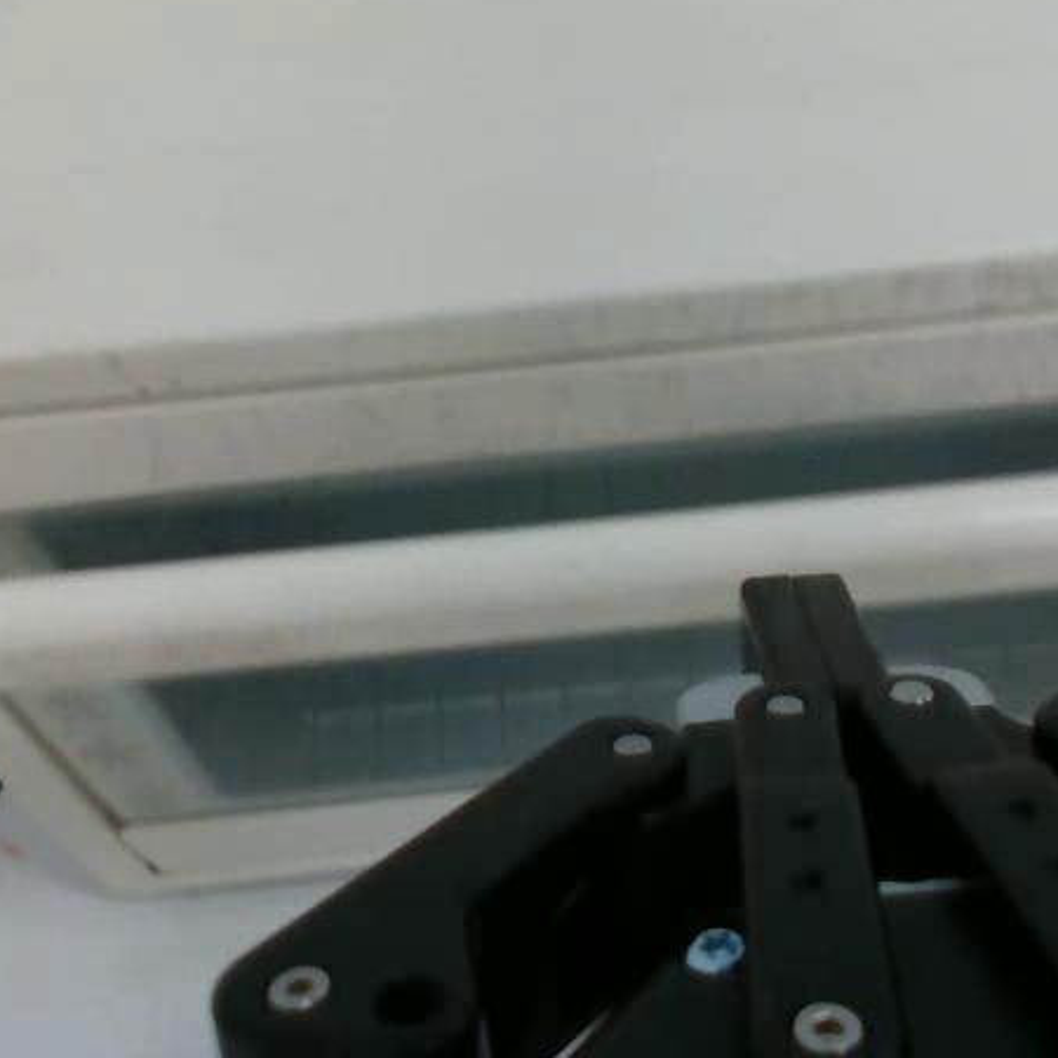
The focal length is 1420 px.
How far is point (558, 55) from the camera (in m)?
0.300
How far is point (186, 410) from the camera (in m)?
0.272
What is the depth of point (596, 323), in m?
0.259
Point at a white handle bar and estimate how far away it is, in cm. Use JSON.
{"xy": [530, 567], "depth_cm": 25.0}
